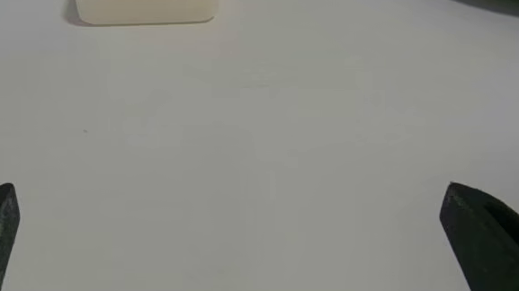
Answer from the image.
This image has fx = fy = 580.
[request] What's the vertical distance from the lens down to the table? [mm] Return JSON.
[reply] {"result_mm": 179}
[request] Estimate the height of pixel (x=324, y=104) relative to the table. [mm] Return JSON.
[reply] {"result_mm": 0}
